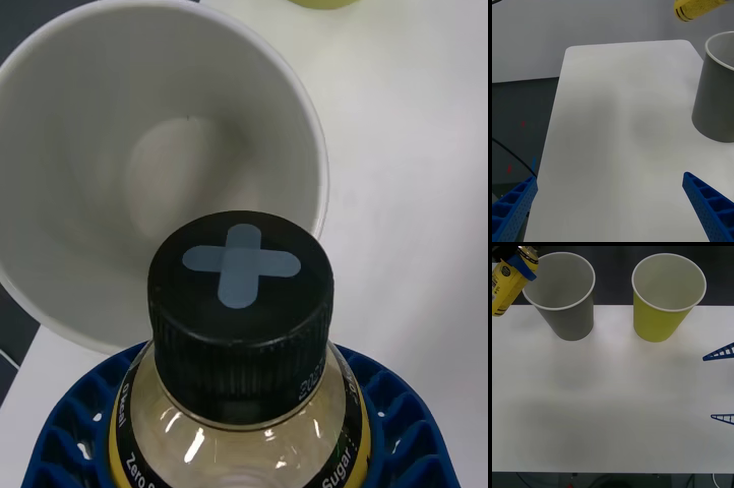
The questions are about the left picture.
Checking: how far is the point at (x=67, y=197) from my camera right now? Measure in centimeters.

Estimated at 32.0 centimeters.

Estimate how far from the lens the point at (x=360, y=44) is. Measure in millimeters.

It's about 435 millimeters away.

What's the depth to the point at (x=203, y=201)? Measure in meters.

Its depth is about 0.445 meters.

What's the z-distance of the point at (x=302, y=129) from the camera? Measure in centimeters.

That's 23.6 centimeters.

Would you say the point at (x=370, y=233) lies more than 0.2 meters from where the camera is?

Yes

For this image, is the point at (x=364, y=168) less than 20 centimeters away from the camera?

No

